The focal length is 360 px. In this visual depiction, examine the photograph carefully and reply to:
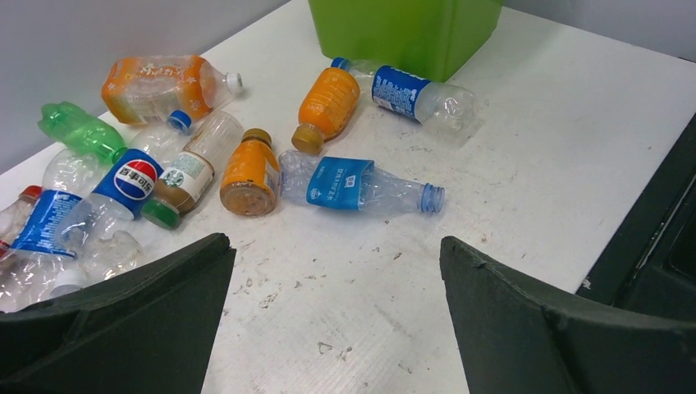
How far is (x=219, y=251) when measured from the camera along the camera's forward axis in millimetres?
134

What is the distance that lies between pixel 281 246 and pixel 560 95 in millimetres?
435

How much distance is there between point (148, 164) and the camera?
1.490 ft

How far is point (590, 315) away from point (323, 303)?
1.057 ft

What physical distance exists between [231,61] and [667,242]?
67.4 cm

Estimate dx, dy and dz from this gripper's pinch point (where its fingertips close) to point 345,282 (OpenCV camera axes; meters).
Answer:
(0.004, 0.070, 0.231)

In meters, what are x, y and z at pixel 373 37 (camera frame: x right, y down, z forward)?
(0.040, -0.235, 0.507)

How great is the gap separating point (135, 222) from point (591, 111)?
0.619m

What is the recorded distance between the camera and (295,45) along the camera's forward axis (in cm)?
64.1

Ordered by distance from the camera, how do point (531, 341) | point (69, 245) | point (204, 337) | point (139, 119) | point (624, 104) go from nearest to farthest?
point (531, 341), point (204, 337), point (69, 245), point (624, 104), point (139, 119)

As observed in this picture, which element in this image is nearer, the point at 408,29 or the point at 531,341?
the point at 531,341

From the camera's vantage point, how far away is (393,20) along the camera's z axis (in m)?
0.463

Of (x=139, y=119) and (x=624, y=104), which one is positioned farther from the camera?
(x=139, y=119)

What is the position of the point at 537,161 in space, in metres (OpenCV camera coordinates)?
(0.237, -0.050, 0.437)

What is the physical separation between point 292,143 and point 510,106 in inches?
12.08

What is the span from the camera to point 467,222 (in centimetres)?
40.3

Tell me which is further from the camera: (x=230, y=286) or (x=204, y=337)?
(x=230, y=286)

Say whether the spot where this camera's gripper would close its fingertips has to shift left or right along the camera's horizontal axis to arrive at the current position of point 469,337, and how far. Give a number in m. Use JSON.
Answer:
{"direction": "right", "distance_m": 0.045}

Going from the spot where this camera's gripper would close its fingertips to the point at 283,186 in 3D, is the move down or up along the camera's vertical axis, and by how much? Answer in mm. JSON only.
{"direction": "up", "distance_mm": 35}

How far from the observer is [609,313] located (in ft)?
0.231

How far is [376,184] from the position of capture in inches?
16.11

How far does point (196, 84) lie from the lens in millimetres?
520

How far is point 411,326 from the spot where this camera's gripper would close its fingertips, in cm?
23.4

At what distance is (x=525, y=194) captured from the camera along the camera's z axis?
1.357 ft

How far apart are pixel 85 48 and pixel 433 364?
0.648 meters

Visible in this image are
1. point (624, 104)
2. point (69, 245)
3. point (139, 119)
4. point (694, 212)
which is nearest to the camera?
point (694, 212)

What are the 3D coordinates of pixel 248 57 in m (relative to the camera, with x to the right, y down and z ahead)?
(-0.177, -0.261, 0.639)
